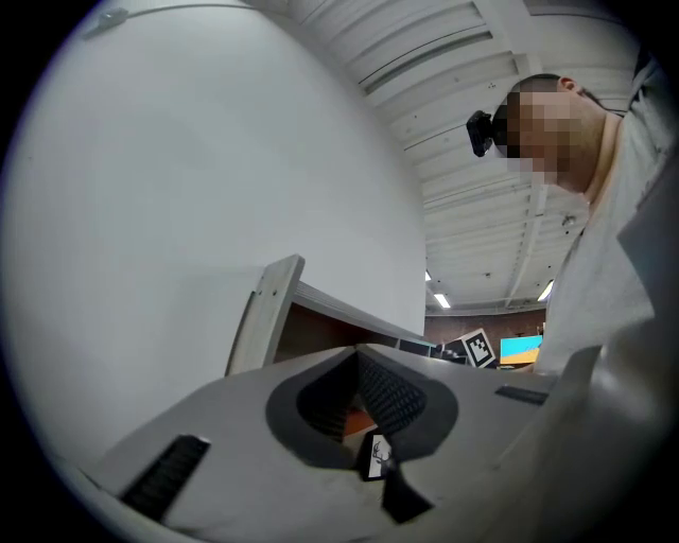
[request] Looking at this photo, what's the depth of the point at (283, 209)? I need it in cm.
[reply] I'd say 33.2 centimeters.
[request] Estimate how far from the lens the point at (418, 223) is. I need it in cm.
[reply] Approximately 110.2 centimeters.
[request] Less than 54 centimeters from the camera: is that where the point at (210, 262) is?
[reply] yes
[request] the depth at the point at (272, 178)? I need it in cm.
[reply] Maybe 31.4 centimeters.
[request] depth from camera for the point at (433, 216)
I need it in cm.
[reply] Close to 168.5 centimeters.
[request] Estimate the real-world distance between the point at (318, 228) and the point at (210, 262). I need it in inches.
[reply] I'd say 10.2 inches.
